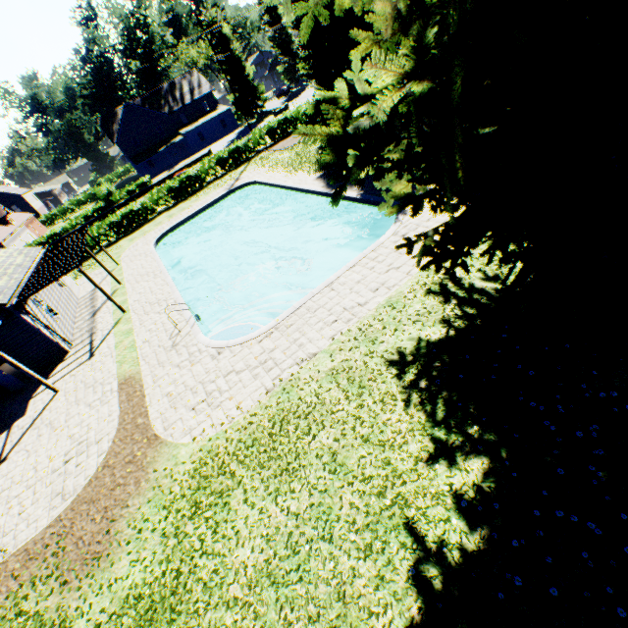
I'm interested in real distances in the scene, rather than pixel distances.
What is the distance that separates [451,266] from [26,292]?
61.0 ft

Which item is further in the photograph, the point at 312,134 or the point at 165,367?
the point at 165,367

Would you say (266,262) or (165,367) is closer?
(165,367)

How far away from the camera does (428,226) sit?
11508mm

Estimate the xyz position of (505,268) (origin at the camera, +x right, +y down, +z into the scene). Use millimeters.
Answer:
(5245, -1248, 8586)

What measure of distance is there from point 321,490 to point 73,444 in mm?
9252

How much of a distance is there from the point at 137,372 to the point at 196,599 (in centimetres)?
849

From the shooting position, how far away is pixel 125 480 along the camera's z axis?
848cm

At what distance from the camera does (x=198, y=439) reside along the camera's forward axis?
8.51 meters

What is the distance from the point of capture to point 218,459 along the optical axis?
305 inches

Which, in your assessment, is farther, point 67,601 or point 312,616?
point 67,601

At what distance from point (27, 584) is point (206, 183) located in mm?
32865

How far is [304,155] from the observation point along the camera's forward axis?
2570 centimetres

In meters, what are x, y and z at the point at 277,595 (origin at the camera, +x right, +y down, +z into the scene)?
(-0.62, 4.76, 5.32)

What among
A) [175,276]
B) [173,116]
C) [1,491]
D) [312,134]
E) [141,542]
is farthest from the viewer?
[173,116]

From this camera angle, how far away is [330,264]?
16406 mm

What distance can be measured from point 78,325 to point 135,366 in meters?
8.66

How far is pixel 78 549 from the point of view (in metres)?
7.52

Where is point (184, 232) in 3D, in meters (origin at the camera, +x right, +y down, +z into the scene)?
(-10.99, -6.98, 26.75)

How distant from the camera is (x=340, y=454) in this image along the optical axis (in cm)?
668

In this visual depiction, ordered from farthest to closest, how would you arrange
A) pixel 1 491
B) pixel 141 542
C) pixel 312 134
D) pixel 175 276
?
pixel 175 276, pixel 1 491, pixel 141 542, pixel 312 134

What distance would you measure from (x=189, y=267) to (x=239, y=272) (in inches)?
303

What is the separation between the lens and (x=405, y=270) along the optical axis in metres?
10.2
